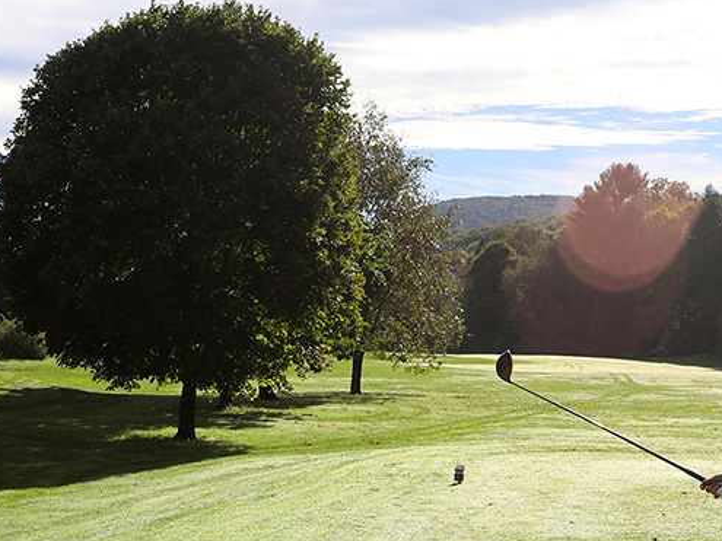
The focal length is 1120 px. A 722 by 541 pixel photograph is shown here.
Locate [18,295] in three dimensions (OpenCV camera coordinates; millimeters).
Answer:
(-10096, 769, 33235)

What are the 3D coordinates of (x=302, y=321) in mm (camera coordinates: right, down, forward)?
(-1689, 1506, 32419)

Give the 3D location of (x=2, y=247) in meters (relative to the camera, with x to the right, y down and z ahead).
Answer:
(-10.48, -0.64, 33.08)

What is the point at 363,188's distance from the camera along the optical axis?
167 feet

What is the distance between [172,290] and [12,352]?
140 ft

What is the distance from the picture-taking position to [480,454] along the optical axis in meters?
24.6

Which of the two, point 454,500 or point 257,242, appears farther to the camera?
point 257,242

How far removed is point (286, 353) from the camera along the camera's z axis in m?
32.8

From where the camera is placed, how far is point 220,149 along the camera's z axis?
30963 millimetres

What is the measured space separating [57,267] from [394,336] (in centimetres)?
2209

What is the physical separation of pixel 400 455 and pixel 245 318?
7604 mm

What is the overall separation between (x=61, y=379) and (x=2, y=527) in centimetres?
4265

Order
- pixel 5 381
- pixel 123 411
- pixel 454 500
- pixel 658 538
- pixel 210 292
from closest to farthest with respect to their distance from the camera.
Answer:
pixel 658 538
pixel 454 500
pixel 210 292
pixel 123 411
pixel 5 381

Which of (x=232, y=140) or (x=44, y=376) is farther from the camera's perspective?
(x=44, y=376)

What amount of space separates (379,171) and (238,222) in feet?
69.1

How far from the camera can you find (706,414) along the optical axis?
1589 inches

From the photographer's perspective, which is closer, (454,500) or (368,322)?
(454,500)

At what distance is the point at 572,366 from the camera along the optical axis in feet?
239

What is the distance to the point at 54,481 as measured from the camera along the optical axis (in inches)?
948

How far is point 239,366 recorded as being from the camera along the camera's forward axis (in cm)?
3097

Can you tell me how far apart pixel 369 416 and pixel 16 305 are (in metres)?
14.3

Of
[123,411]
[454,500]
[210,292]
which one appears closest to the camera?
[454,500]

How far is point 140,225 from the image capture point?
30.9 metres
